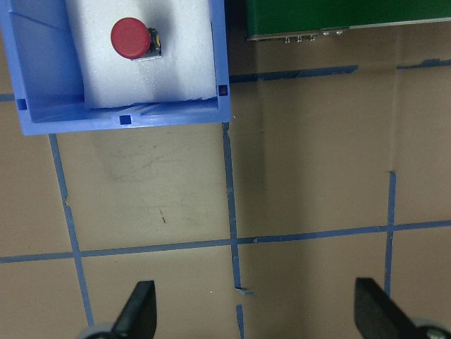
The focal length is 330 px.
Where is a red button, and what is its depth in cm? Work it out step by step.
Pixel: (130, 37)
Endpoints: (116, 23), (145, 52)
Size in pixels = sqrt((145 - 116)^2 + (52 - 23)^2) = 41 px
Physical size: about 3.8 cm
Depth = focal length * physical size / size in pixels = 330 * 3.8 / 41 = 30.6 cm
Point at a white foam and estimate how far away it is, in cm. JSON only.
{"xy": [118, 81], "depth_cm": 40.2}
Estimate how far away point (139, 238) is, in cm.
49.2
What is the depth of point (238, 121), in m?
0.45
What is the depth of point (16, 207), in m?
0.47
